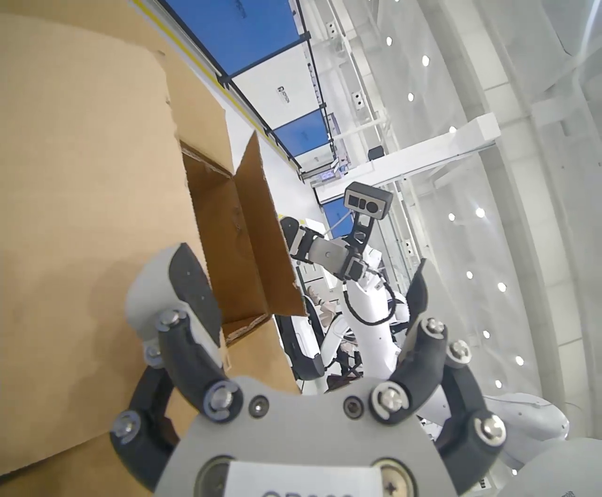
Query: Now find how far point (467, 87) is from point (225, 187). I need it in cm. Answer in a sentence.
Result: The Euclidean distance from point (225, 187) to point (467, 87) measures 579.3 centimetres.
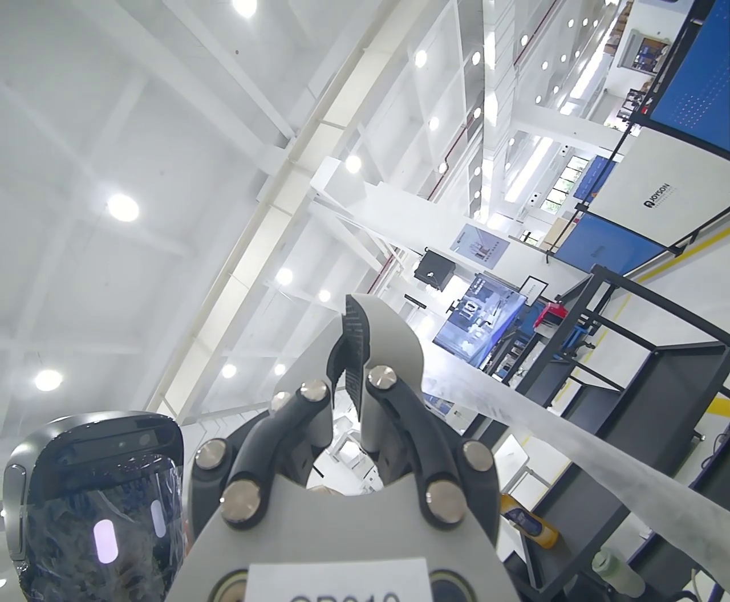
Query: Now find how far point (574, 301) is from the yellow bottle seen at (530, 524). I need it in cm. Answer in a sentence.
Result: The Euclidean distance from the yellow bottle seen at (530, 524) to point (574, 301) measures 65.6 centimetres.
